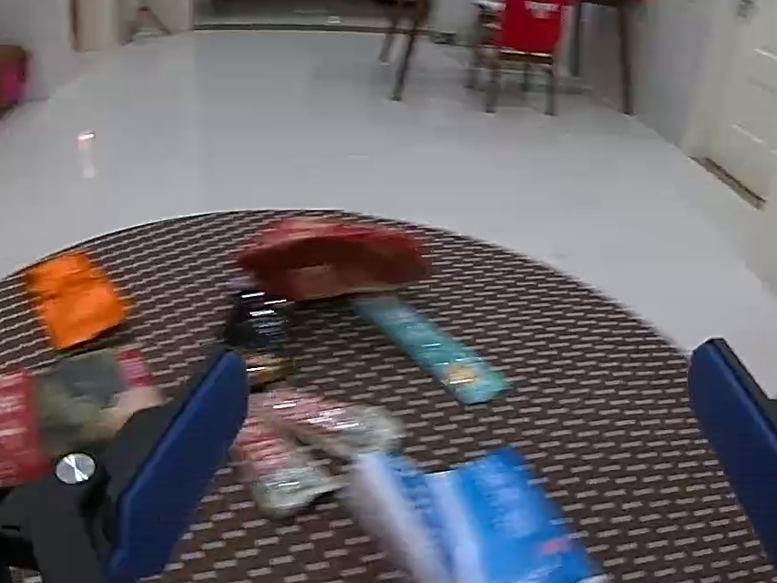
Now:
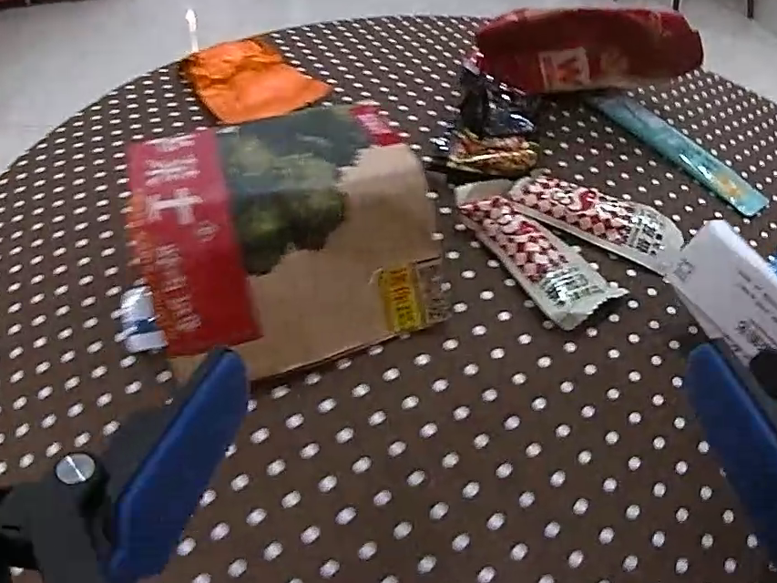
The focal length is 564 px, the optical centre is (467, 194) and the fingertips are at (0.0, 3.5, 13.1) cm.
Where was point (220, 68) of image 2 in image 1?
[54, 284]
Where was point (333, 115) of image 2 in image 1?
[103, 363]
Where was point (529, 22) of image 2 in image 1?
[276, 249]
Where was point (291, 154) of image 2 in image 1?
[75, 397]
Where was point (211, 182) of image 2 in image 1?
[25, 418]
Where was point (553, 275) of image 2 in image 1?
[278, 474]
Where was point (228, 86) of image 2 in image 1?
[59, 300]
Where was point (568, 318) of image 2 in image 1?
[283, 510]
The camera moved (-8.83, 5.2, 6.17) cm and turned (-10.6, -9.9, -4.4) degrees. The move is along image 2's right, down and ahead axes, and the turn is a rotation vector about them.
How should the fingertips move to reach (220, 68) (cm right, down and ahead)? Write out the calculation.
Same point in image 1: (54, 284)
Lens distortion: too large to triangulate
Estimated depth ≈ 29.8 cm
Right of the camera ≈ -14.2 cm
Down from the camera ≈ -7.3 cm
From the fingertips = (right, down, depth) − fingertips = (-14.2, -7.3, 29.8) − (0.0, 3.5, 13.1) = (-14.2, -10.8, 16.7) cm
Between the fingers? no
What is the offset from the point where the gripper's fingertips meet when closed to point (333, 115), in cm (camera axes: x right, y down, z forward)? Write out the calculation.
Same point in image 1: (103, 363)
Lens distortion: too large to triangulate
Estimated depth ≈ 20.0 cm
Right of the camera ≈ -4.9 cm
Down from the camera ≈ -2.9 cm
From the fingertips = (right, down, depth) − fingertips = (-4.9, -2.9, 20.0) − (0.0, 3.5, 13.1) = (-4.9, -6.4, 6.9) cm
Between the fingers? no
